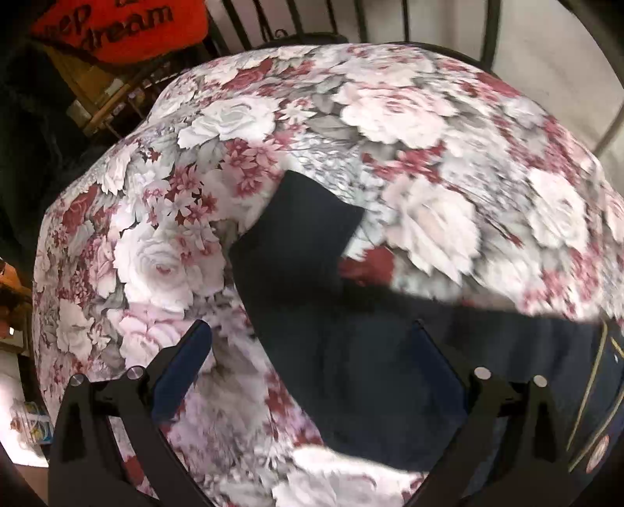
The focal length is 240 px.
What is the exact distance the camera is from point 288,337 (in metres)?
0.149

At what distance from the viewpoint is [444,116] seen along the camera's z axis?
0.165m

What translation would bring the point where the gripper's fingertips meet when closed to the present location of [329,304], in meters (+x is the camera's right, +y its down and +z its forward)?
(0.014, -0.004, 0.021)

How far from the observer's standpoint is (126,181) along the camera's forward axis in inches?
7.73

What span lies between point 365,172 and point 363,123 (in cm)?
5.1

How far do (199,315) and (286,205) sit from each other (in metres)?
0.106

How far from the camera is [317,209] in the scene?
164mm

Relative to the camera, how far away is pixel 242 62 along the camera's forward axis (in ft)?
0.925

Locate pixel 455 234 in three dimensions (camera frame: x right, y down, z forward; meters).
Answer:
(0.107, -0.016, 0.150)

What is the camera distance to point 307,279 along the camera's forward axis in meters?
0.157

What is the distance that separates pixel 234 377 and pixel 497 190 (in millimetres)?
255

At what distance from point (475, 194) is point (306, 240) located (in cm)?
14.2

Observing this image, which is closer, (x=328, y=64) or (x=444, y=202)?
(x=444, y=202)

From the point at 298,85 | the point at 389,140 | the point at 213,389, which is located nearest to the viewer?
the point at 213,389

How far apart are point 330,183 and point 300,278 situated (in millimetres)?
72

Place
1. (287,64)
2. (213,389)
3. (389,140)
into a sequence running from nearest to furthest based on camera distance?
(213,389)
(389,140)
(287,64)

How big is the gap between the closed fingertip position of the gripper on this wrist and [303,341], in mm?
25

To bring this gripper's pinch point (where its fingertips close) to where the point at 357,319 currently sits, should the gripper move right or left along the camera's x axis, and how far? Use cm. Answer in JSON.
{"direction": "right", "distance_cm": 3.1}

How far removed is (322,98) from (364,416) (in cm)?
25.5

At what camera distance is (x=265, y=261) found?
16.4cm

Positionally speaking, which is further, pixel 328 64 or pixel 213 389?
pixel 328 64

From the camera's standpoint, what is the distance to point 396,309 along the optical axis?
14.7 cm

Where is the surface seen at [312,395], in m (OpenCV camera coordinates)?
(0.003, 0.090, 0.138)

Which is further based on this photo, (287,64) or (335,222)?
(287,64)

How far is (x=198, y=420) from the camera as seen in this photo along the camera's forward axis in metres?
0.133

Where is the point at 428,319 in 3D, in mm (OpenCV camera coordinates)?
(79, 41, 140)

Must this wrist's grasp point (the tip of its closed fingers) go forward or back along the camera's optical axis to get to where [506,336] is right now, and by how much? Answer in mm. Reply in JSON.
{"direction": "back", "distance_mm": 20}
